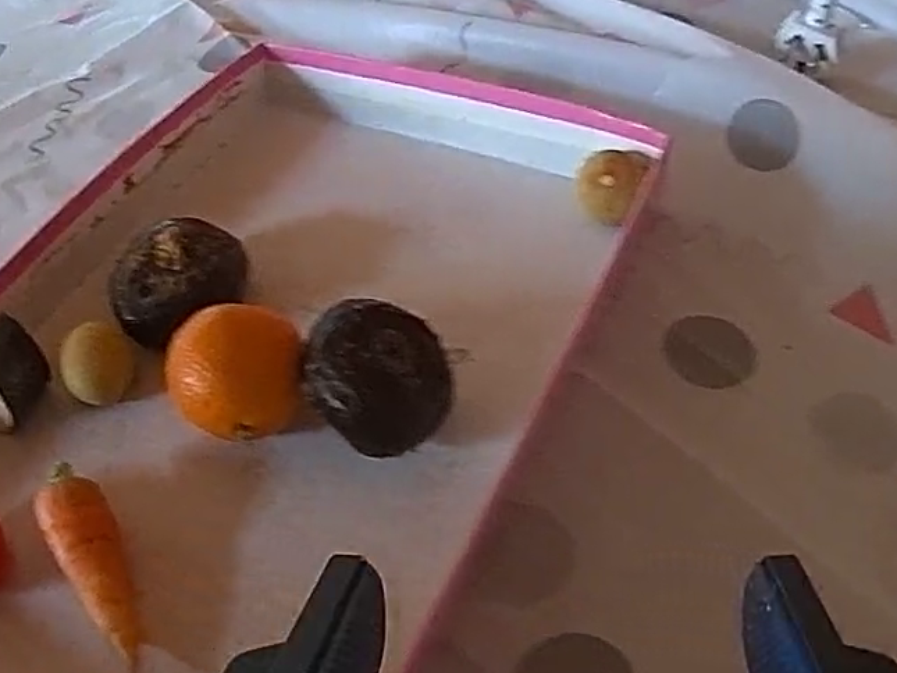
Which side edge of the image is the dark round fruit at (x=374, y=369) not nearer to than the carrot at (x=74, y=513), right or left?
Left
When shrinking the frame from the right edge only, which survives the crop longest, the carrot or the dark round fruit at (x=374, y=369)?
The carrot
